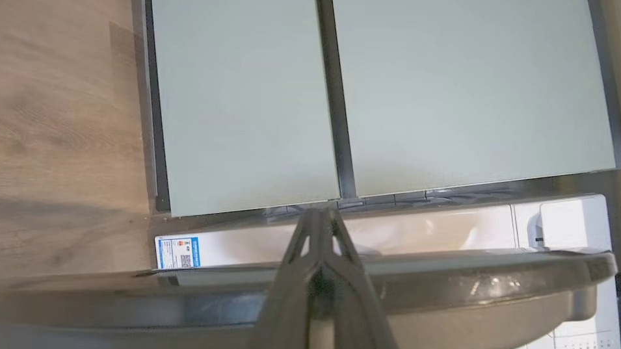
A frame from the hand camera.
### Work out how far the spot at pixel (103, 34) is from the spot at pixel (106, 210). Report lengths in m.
0.394 m

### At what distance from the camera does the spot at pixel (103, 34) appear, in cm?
69.9 cm

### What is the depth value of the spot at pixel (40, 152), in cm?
54.3 cm

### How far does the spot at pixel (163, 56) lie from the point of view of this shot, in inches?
27.3 in

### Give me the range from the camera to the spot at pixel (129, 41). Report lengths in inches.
30.1 in

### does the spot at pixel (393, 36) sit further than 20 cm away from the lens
yes

